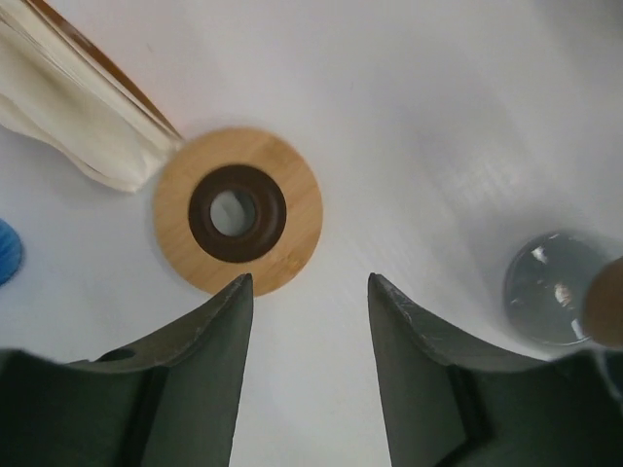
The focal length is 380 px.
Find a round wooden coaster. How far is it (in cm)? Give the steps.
Location: (247, 160)
Edge pixels: (154, 212), (321, 212)
Size in pixels = 321 - 154 = 167 px
Physical size ≈ 11.9 cm
Depth = focal length × physical size / size in pixels = 380 × 11.9 / 167 = 27.1 cm
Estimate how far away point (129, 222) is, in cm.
28.0
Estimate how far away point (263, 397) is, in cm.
27.8
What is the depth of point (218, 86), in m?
0.28
